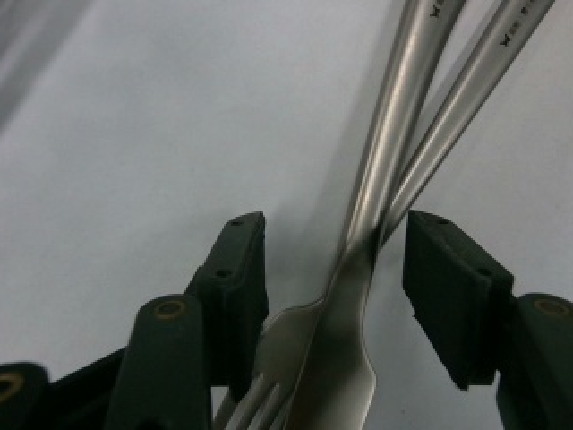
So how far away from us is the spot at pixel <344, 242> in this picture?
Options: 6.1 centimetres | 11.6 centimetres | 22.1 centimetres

11.6 centimetres

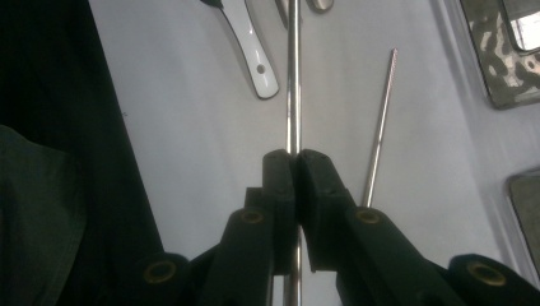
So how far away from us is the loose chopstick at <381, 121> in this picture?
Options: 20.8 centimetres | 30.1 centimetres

20.8 centimetres

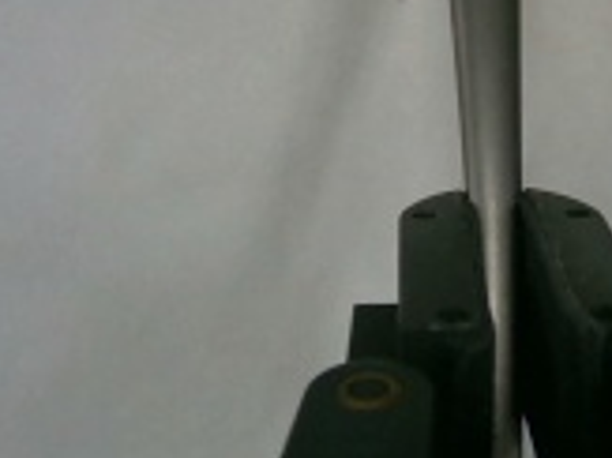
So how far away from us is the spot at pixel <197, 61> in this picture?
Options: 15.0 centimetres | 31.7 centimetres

15.0 centimetres

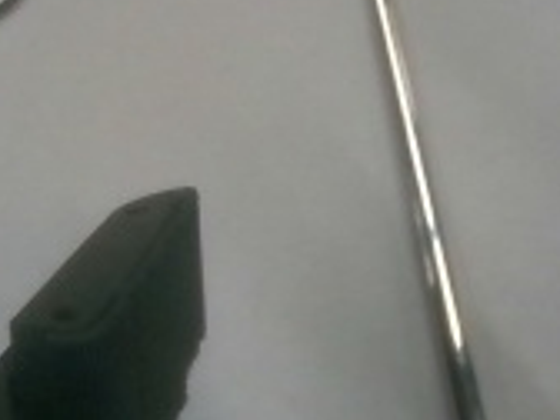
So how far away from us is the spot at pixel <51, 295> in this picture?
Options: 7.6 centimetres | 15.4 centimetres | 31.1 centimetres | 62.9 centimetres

7.6 centimetres

